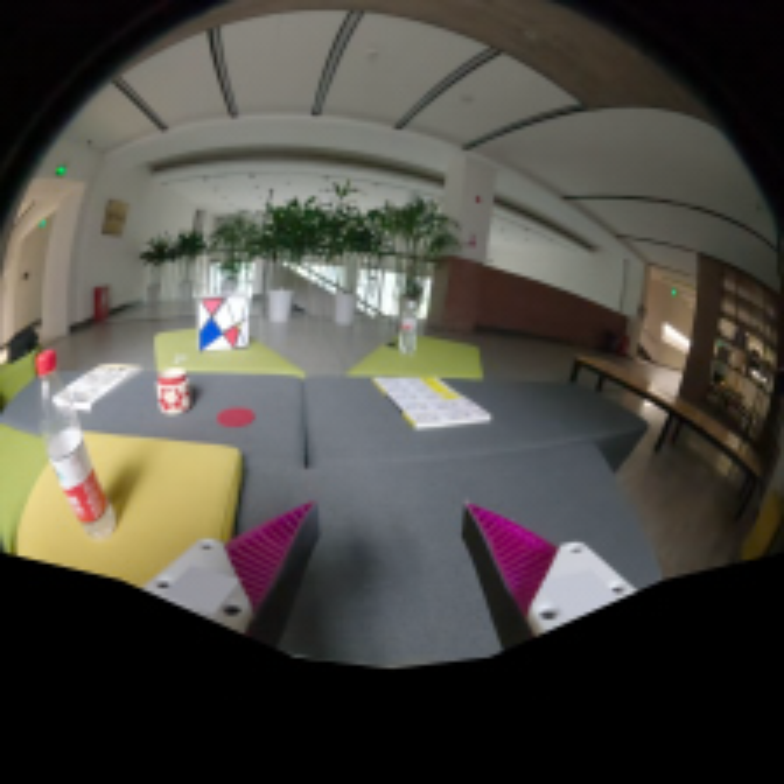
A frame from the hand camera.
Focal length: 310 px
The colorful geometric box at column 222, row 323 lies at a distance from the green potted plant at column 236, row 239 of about 5.46 metres.
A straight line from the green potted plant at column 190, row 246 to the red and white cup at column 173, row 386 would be 6.02 metres long.
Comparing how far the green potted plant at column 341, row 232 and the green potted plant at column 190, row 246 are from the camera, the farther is the green potted plant at column 190, row 246.
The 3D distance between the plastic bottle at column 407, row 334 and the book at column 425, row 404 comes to 0.58 metres.
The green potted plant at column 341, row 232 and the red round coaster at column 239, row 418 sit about 3.66 metres from each other.
